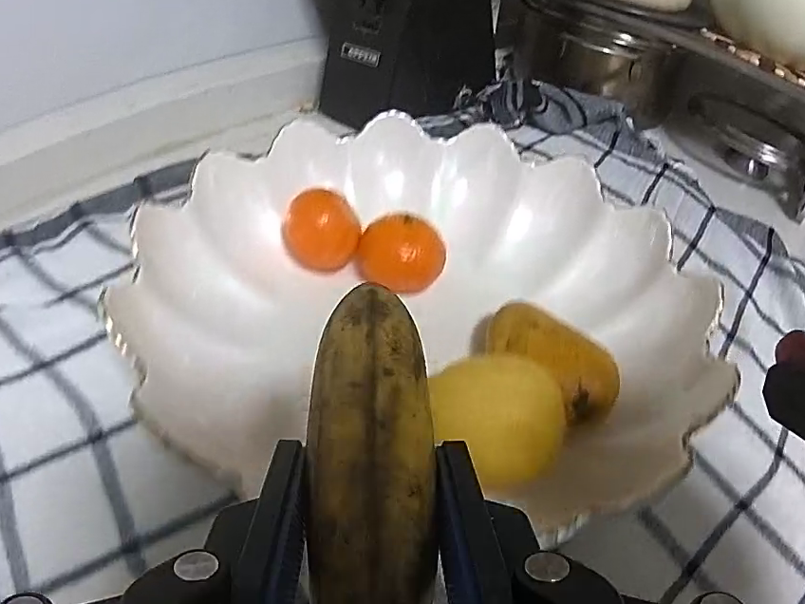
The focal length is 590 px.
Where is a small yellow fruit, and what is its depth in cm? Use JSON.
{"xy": [500, 403], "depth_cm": 20.9}
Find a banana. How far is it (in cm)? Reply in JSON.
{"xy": [374, 540], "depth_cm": 9.4}
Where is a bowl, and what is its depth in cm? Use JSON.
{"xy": [215, 321], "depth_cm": 28.6}
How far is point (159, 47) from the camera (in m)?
0.414
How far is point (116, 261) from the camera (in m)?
0.344
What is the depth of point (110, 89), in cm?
40.5
